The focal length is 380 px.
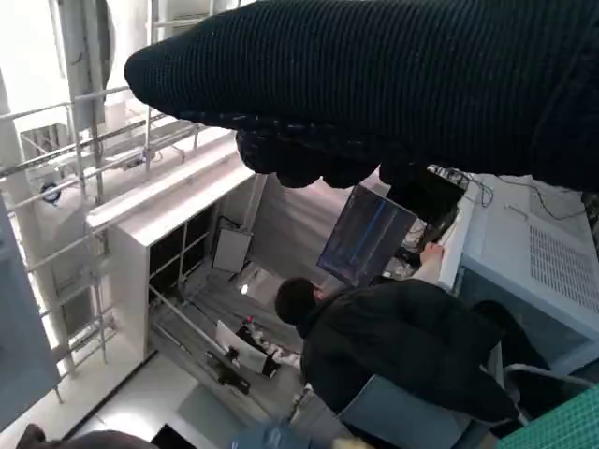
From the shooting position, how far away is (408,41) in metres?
0.059

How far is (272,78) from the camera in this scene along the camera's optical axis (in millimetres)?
68

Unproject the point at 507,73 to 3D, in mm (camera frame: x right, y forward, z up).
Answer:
(31, 55, 22)

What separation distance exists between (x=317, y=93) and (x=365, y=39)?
11 mm

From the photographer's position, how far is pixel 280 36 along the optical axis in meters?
0.066

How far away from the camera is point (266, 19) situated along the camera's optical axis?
0.068 metres

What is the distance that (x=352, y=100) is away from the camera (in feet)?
0.213

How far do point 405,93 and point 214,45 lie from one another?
0.037 meters

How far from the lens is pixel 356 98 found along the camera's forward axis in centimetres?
6.5

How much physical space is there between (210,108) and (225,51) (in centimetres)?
1.2

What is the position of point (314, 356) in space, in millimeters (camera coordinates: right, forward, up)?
(37, 888, -316)

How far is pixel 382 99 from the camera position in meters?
0.063

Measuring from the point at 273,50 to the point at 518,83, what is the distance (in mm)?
40

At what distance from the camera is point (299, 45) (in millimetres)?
64
